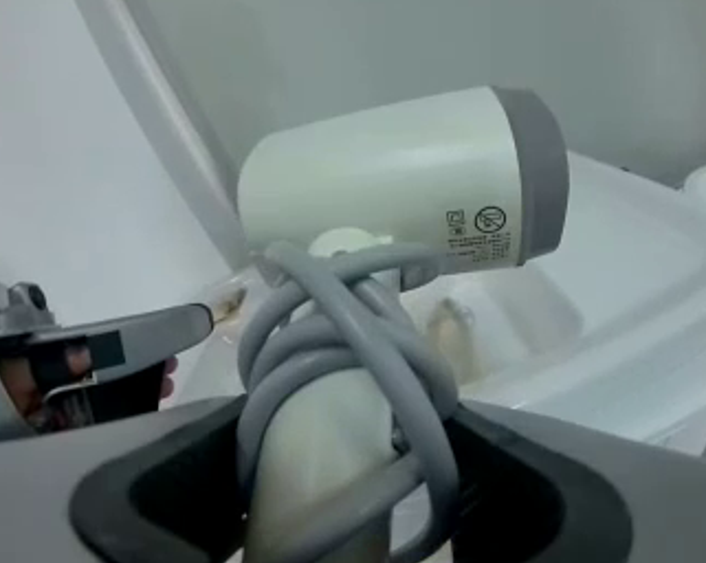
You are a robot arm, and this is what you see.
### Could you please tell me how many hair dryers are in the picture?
Just one.

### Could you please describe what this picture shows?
A close view from a gripper shows a white and grey hair dryer with a thick grey cord wound around its handle, with glossy white surfaces behind it.

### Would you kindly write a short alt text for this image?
A pale hair dryer with its grey cord wrapped around the handle, seen near a white basin.

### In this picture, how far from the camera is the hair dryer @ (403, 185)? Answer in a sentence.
The hair dryer @ (403, 185) appears at a camera distance of 111 mm.

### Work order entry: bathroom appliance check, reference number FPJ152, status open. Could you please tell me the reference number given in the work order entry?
The reference number in the work order entry is FPJ152.

